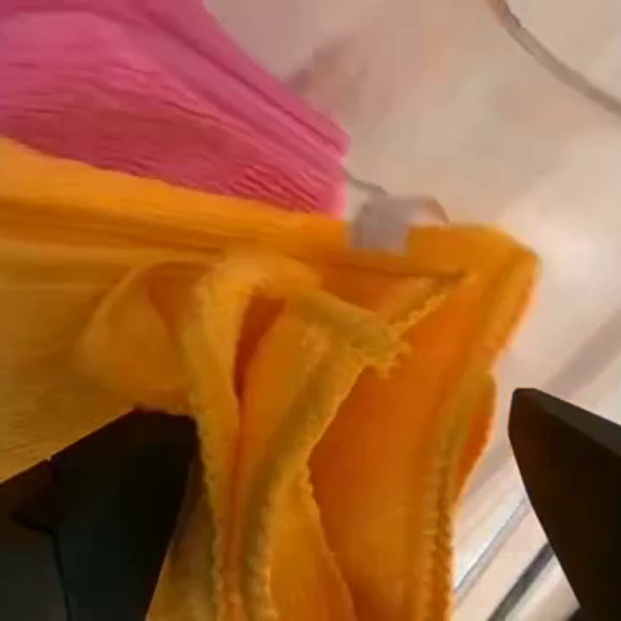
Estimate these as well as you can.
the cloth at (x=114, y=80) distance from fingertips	9 centimeters
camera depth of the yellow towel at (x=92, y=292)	11 centimeters
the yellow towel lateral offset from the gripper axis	left: 5 centimeters
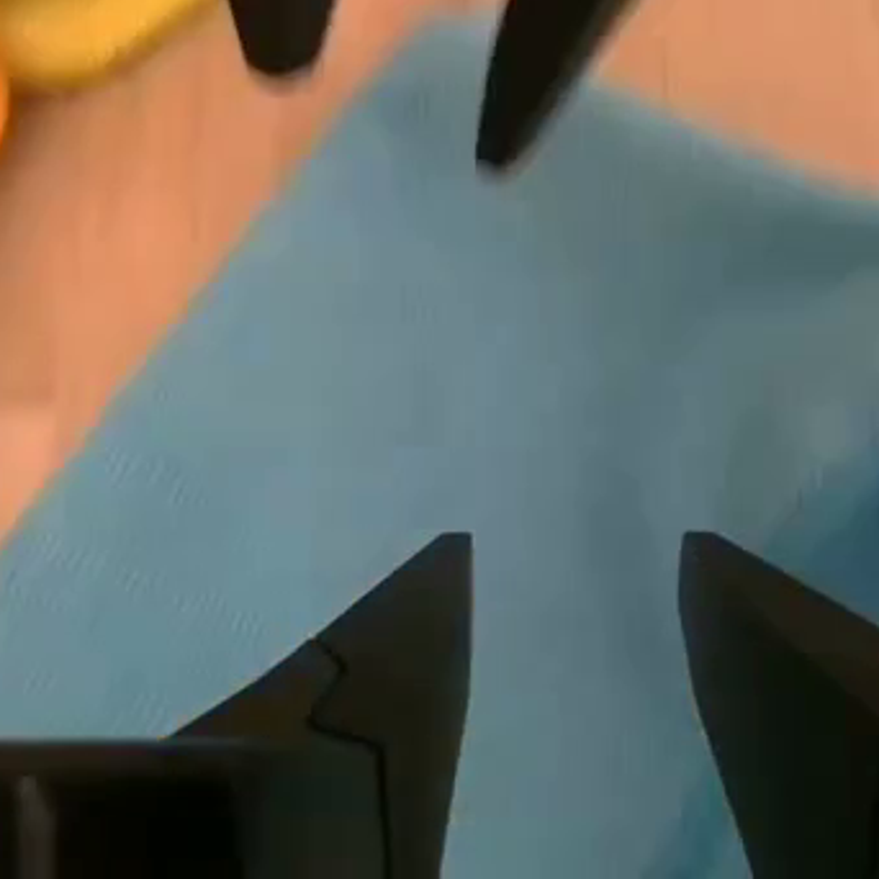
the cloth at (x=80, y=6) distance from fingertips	17 centimeters
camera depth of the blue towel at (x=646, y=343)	18 centimeters
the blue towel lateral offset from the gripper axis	right: 2 centimeters
